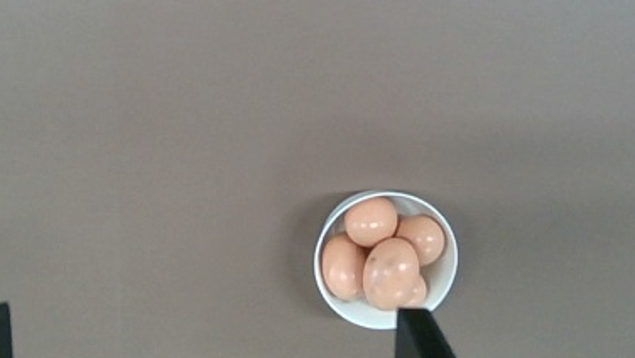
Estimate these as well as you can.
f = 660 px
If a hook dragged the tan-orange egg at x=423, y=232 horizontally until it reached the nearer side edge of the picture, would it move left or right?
right
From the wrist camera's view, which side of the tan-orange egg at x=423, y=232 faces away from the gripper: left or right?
right
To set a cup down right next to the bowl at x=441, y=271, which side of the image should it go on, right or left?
right
